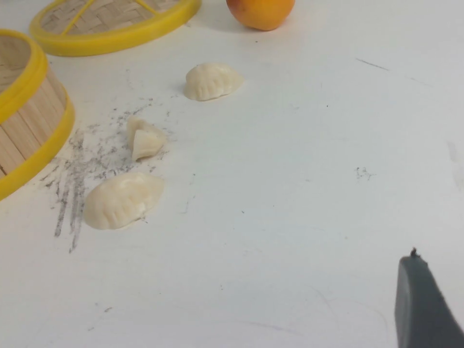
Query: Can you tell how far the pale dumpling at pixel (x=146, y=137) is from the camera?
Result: around 33 cm
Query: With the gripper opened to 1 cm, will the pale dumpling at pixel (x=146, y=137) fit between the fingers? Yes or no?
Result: no
